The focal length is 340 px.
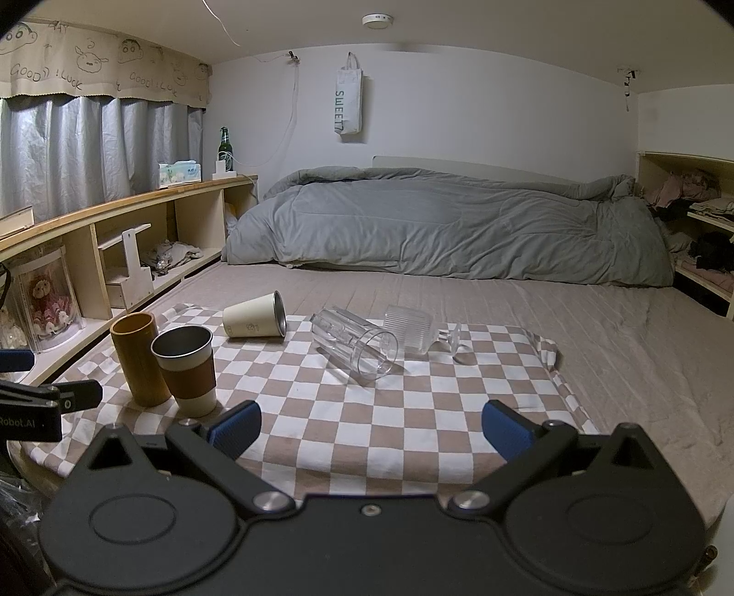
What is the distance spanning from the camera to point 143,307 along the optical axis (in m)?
0.84

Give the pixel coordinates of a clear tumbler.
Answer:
[353,346]

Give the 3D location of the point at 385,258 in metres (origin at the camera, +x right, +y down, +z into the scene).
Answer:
(0.039, -0.209, 1.201)

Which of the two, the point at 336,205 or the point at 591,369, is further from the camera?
the point at 336,205

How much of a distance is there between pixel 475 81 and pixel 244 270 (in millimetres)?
1315

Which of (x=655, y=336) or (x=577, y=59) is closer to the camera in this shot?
(x=655, y=336)

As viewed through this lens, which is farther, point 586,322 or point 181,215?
point 181,215

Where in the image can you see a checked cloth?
(367, 413)

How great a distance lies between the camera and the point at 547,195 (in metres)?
1.31

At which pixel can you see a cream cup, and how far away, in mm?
[255,317], 575 mm

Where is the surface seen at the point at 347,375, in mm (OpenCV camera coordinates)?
(-40, 87, 514)

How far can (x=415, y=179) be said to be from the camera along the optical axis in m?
1.39

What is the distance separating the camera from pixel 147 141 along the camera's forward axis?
107.4 cm

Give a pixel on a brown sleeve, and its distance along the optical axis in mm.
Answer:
(186,369), 368 mm

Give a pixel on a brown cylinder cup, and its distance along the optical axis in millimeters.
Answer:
(138, 362), 383 millimeters

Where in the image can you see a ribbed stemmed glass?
(413, 333)

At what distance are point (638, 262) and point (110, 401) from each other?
168.3cm

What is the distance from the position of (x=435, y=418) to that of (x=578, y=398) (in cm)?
34.4

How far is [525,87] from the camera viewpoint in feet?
4.03

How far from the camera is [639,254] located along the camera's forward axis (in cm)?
108.9

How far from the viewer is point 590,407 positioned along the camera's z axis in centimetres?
53.2

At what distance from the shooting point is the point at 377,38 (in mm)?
1153

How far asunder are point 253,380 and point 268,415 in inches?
3.43
